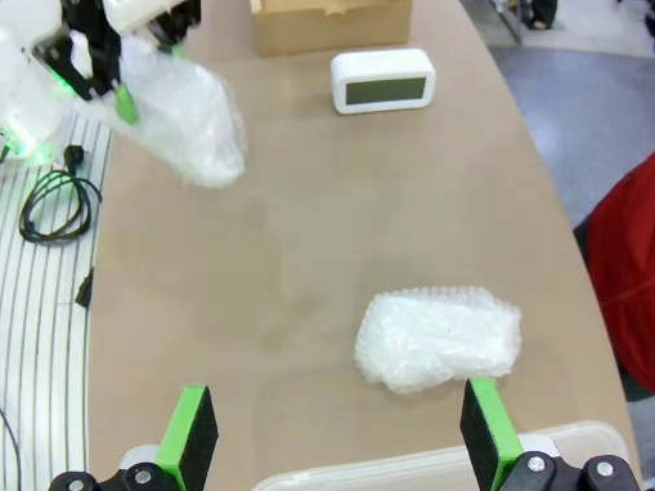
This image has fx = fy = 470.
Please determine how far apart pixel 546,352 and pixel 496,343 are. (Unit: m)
0.120 metres.
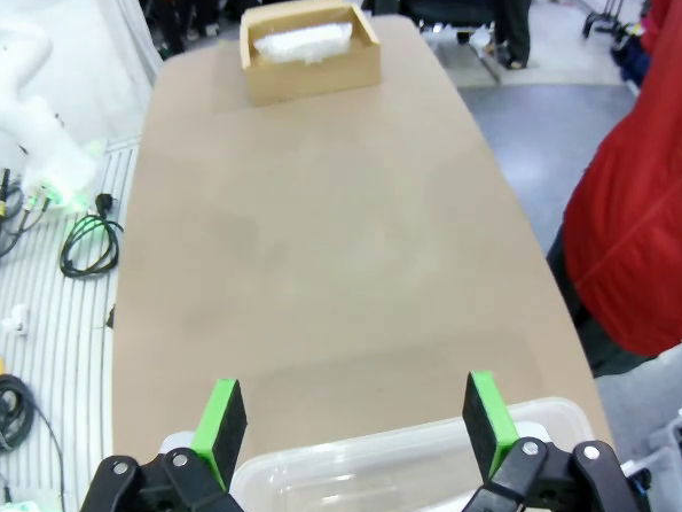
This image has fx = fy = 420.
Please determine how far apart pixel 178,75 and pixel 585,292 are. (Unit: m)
0.924 metres.
